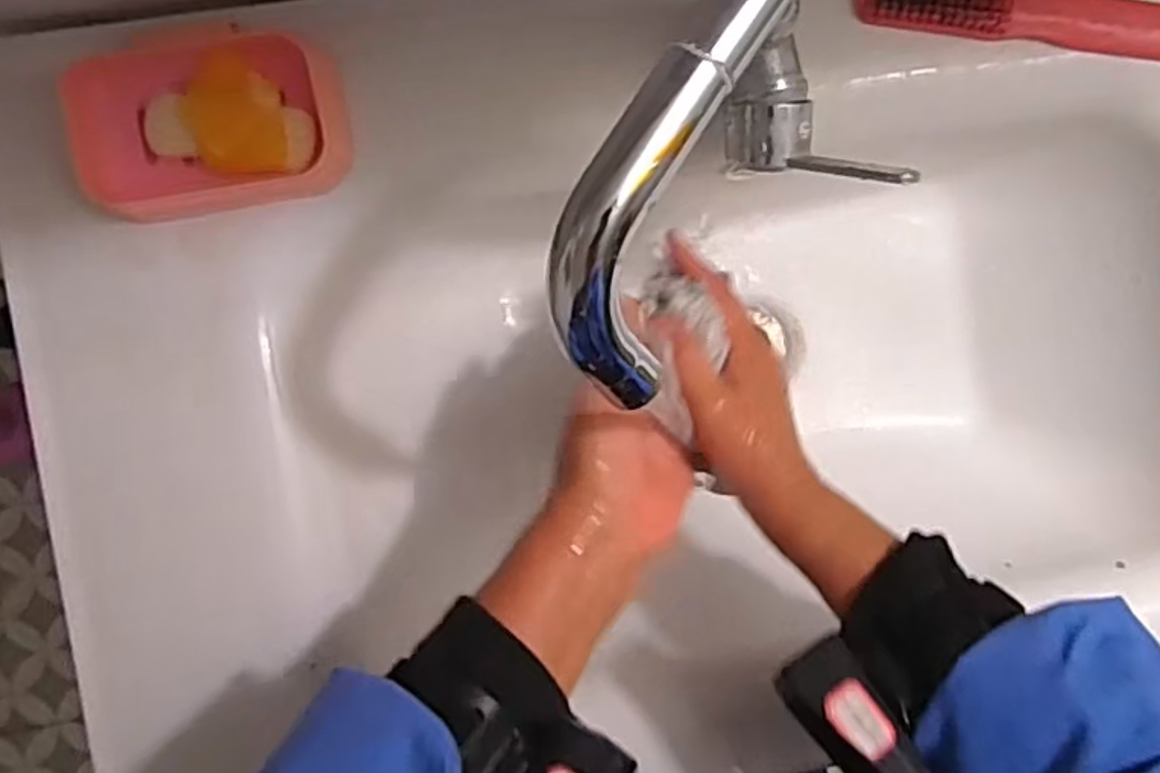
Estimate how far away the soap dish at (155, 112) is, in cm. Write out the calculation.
Opposite edges: (66, 143), (345, 99)
True span ≈ 14.7 cm
Apparent span = √((345 − 66)² + (143 − 99)²) = 282 px
Focal length ≈ 860 px
Depth = focal length × true span ÷ apparent span = 860 × 14.7 ÷ 282 = 44.8 cm
